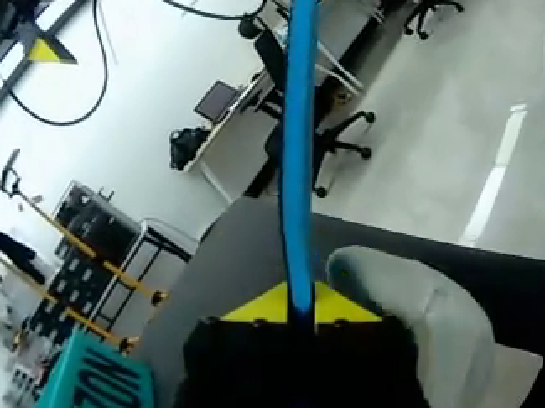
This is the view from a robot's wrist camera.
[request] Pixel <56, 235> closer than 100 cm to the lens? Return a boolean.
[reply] false
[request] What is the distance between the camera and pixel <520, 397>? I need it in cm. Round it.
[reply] 13
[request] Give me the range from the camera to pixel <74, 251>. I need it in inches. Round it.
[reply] 100
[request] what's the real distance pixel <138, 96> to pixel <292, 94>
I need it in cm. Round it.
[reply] 323
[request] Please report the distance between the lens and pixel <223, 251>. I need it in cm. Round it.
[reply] 66
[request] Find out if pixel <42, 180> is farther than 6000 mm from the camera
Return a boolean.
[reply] false
